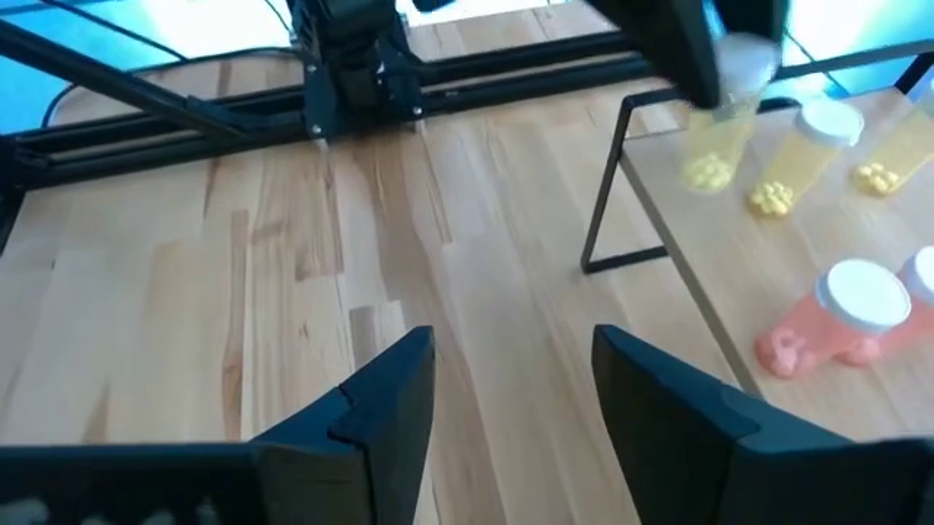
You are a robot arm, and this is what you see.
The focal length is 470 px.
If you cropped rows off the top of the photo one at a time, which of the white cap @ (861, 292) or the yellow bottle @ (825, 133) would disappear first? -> the yellow bottle
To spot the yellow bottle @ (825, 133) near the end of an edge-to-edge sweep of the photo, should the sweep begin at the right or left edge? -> left
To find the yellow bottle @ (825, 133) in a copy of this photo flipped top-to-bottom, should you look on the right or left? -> right
